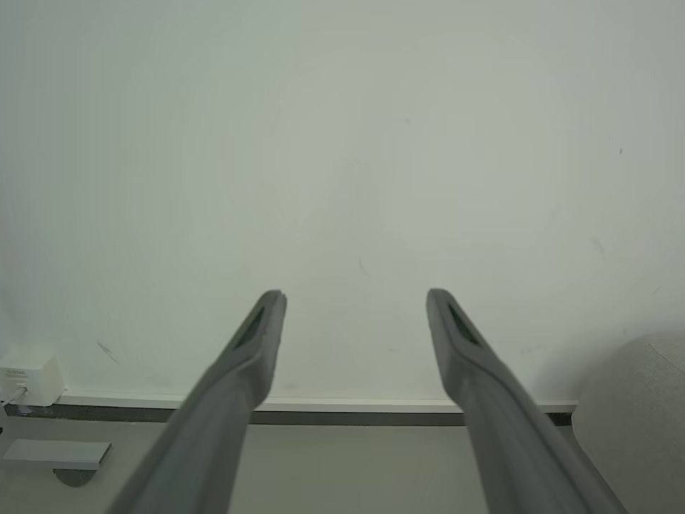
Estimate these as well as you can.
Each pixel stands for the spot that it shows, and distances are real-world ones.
Q1. Tell me how far it is between the spot at <388, 48> and the spot at <650, 326>.
A1. About 74.0 cm.

Q2. How far away from the viewer does the spot at <388, 48> sit?
A2. About 49.0 cm.

Q3. closer one? the spot at <578, 41> / the spot at <11, 397>
A3. The spot at <578, 41>.

Q4. How far is the spot at <125, 138> located from the spot at <370, 28>?
A4. About 38.5 cm.

Q5. Give me the range from the camera to the spot at <650, 326>.
A5. About 67.8 cm.

Q6. Could you estimate how far the spot at <125, 138> is from the camera?
A6. About 51.5 cm.

Q7. Does the camera see the spot at <370, 28> at a greater distance than the spot at <524, 462>? Return a boolean.
A7. True

Q8. Not the pixel distance, the real one: how far is the spot at <11, 397> from the spot at <524, 462>?
A8. About 87.4 cm.

